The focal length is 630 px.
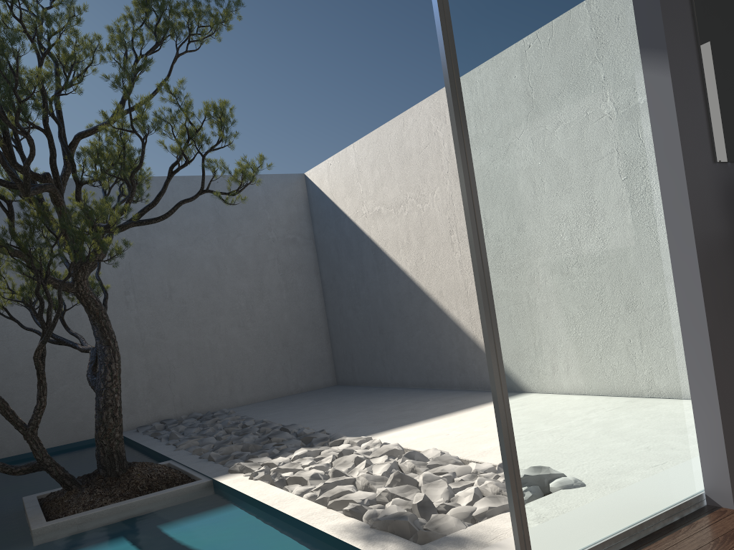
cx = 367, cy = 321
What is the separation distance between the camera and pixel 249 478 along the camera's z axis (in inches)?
148

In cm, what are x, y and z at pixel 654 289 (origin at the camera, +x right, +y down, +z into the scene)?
(101, -11, 223)

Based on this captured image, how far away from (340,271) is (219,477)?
13.5ft

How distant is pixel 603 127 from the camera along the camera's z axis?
215 centimetres

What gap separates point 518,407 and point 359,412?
3868 mm

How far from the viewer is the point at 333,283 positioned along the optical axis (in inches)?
310

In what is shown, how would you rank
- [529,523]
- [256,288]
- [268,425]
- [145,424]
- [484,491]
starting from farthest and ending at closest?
[256,288]
[145,424]
[268,425]
[484,491]
[529,523]

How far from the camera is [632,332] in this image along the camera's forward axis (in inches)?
85.0

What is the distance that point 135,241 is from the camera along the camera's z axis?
7.01 m

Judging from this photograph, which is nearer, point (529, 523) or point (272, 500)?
point (529, 523)

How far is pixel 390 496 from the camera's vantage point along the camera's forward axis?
2.89m

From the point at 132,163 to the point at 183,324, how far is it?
4076mm

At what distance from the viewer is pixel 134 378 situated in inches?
272

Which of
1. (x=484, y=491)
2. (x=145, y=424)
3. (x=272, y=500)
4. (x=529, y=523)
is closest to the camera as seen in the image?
(x=529, y=523)

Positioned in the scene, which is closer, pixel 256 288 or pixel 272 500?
pixel 272 500

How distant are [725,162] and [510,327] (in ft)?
3.76

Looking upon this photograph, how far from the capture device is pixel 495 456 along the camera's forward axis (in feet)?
11.2

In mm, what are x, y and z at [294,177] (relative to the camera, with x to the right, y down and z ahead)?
(-924, -1828, 8056)

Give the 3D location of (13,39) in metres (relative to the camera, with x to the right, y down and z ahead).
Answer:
(-1.47, -1.18, 2.64)

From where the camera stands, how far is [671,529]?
2110mm

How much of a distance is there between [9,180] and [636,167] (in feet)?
12.9

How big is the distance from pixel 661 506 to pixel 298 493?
1.78m

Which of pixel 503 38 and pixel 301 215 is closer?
pixel 503 38
